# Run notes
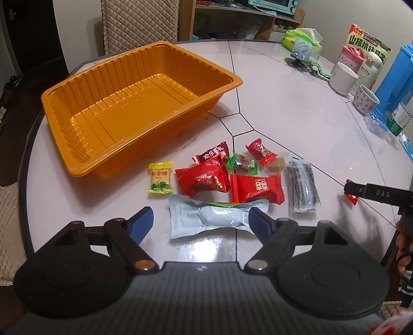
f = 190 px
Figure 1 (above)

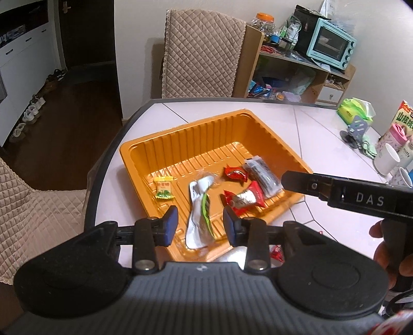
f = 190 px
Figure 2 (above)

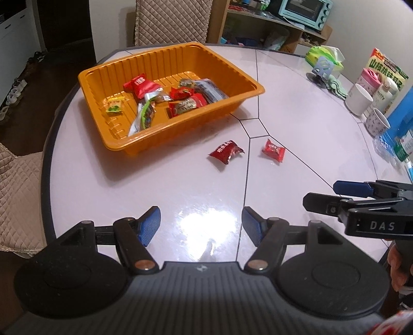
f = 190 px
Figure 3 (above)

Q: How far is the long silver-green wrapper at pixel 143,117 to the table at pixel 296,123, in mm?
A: 316 mm
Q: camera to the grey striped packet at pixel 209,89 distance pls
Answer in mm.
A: 347 mm
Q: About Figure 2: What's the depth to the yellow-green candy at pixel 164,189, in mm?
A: 305 mm
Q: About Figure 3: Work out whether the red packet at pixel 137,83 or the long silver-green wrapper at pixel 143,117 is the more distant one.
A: The red packet
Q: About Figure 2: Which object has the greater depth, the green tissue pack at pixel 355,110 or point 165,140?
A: The green tissue pack at pixel 355,110
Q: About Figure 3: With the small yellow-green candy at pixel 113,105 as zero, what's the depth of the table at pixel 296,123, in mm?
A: 77 mm
